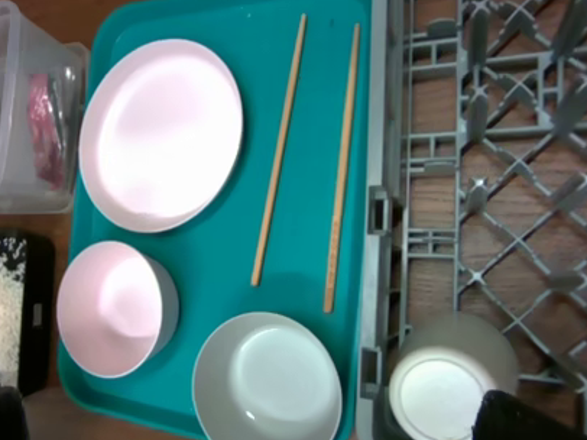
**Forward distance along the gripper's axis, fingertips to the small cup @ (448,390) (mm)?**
116 mm.

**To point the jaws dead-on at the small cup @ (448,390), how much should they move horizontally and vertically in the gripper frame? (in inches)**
Right 4 in, then down 4 in.

